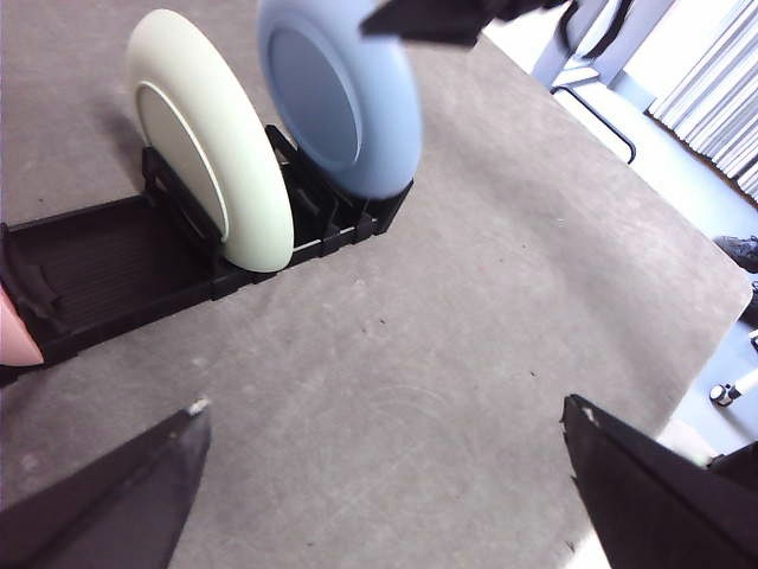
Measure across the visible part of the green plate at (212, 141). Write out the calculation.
Real size ~ 18.2 cm
Edges: (135, 27), (288, 257)
Size in the image = sqrt((288 - 135)**2 + (257 - 27)**2) = 276 px
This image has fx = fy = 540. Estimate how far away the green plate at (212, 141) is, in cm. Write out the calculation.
Depth = focal length * real size / size in the image = 540 * 18.2 / 276 = 35.6 cm
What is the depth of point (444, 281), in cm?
57.9
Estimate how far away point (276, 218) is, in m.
0.354
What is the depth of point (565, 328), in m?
0.609
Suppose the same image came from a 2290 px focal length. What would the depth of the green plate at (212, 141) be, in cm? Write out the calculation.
Depth = focal length * real size / size in the image = 2290 * 18.2 / 276 = 151.0 cm
